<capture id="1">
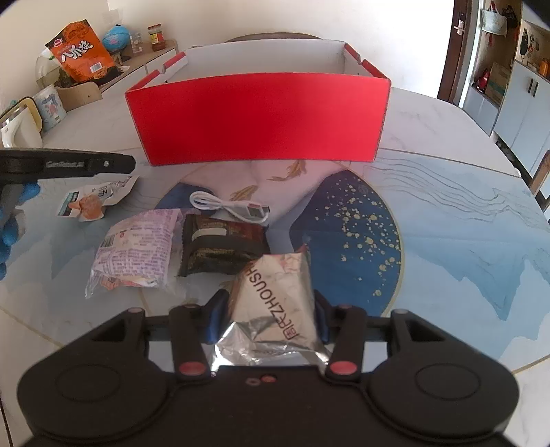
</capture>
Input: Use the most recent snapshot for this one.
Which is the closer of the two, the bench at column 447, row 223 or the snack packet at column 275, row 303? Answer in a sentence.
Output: The snack packet is closer.
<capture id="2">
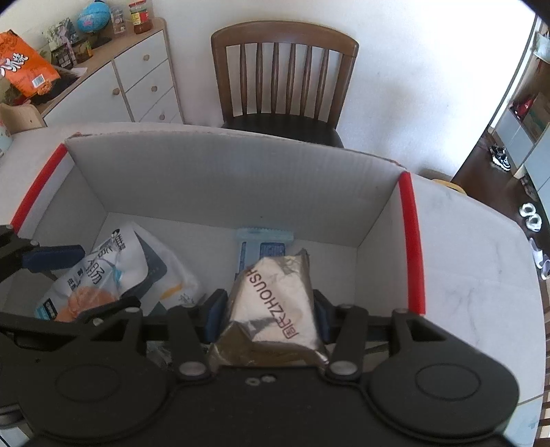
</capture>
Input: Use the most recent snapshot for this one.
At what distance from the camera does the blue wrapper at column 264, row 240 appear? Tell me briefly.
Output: Around 22.0 cm.
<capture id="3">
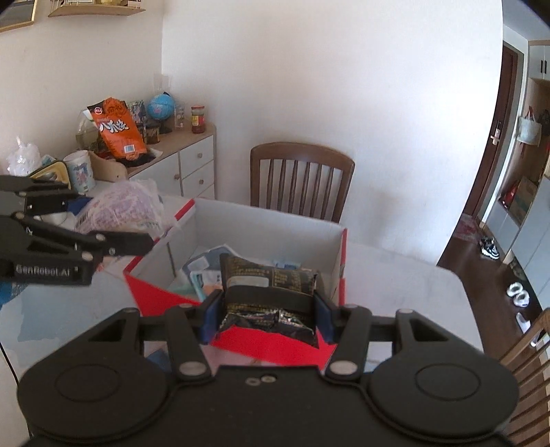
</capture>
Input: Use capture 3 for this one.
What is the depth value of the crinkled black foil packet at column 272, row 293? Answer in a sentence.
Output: That's 12.7 cm.
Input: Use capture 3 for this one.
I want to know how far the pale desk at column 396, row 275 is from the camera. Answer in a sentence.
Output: The camera is 47.8 cm from the pale desk at column 396, row 275.
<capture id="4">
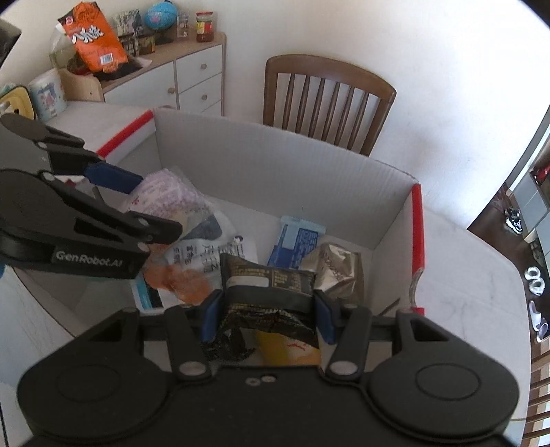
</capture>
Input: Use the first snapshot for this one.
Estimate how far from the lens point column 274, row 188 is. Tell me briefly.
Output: Maybe 26.1 cm.
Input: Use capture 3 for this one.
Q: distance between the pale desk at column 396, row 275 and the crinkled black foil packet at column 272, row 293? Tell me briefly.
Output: roughly 44.0 cm
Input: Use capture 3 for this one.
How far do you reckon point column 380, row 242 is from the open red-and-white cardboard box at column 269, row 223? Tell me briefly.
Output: About 99.5 cm.
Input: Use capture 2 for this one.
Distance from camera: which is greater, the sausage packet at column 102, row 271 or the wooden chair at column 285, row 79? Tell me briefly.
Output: Probably the wooden chair.
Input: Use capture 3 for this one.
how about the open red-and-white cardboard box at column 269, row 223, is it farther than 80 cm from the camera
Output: nope
